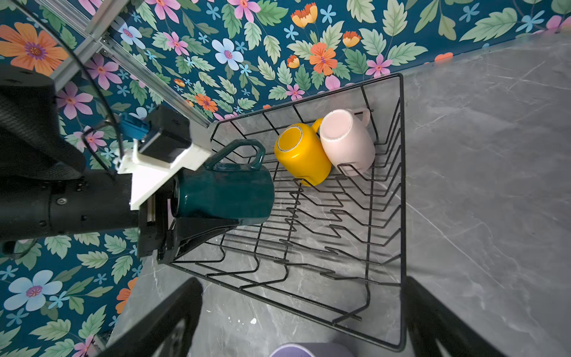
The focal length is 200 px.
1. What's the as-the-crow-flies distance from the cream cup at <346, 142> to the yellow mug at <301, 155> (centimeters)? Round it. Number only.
8
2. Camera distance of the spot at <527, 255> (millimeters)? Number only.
239
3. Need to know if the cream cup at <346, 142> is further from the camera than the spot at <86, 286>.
no
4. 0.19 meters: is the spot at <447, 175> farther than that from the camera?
yes
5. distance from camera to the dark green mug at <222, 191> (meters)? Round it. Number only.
0.23
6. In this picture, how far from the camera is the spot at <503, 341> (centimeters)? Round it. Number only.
22
